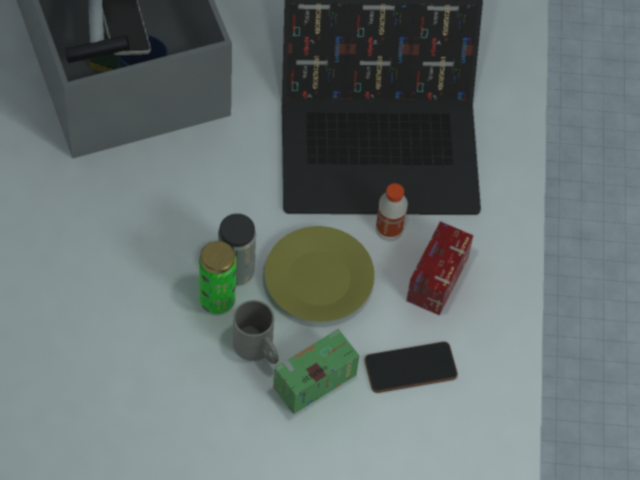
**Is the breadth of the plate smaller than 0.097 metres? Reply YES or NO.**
NO

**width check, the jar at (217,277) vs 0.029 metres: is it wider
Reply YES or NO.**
YES

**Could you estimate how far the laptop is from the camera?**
About 3.48 metres

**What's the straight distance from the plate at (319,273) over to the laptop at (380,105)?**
About 0.37 metres

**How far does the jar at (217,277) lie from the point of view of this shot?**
About 3.14 metres

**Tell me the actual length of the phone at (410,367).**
About 0.15 metres

